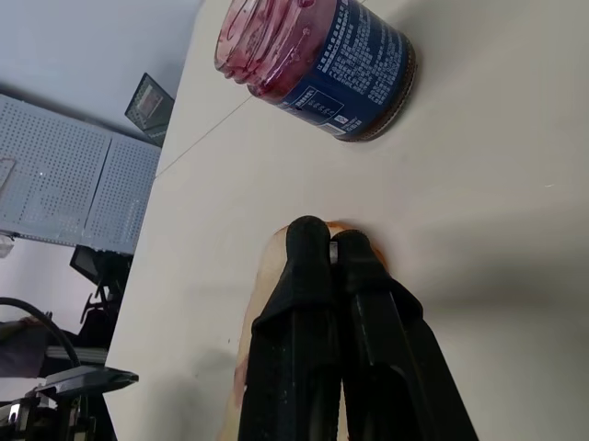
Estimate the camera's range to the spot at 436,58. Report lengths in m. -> About 0.160 m
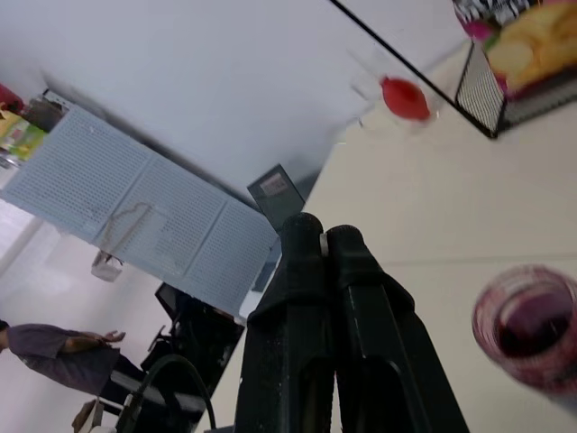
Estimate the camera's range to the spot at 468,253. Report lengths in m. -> About 0.323 m
